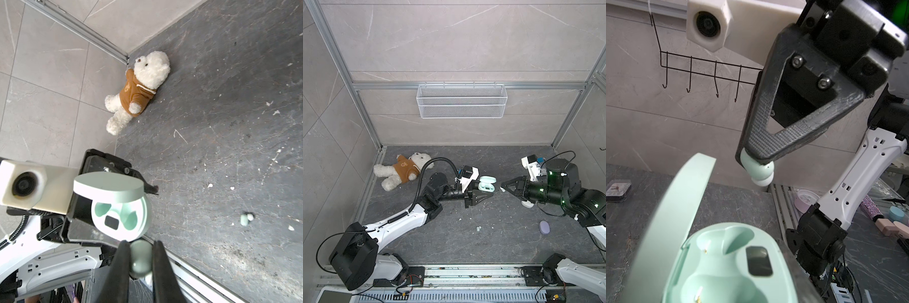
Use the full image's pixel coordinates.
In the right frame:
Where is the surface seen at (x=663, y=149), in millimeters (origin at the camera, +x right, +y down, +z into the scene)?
(-348, -7, 669)

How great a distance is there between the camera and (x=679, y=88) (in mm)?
589

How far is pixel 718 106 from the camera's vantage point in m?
0.623

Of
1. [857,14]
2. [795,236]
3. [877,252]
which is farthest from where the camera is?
[877,252]

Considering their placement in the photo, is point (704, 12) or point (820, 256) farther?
point (820, 256)

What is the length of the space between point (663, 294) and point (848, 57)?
0.145 meters

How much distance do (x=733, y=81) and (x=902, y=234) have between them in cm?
68.4

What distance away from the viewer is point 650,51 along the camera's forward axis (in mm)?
537

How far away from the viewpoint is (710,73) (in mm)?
578

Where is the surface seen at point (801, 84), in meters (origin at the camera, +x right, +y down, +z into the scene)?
(0.028, -0.041, 0.130)

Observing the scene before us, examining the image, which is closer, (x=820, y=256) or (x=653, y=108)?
(x=820, y=256)

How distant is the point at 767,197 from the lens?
26.77 inches

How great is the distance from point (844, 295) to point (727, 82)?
0.585 meters

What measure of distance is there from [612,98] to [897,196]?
1.174 m

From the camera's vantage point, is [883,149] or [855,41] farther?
[883,149]

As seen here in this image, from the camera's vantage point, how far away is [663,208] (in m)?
0.059

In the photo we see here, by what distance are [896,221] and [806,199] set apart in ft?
0.970

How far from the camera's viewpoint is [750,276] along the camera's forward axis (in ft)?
0.208

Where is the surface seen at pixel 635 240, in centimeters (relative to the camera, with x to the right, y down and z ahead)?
(-28.0, 19.0, 40.9)

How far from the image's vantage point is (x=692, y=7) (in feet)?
0.432

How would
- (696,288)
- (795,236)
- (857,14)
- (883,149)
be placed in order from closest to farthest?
(696,288), (857,14), (883,149), (795,236)

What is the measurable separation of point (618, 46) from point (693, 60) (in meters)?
0.233

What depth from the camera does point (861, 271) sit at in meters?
0.515
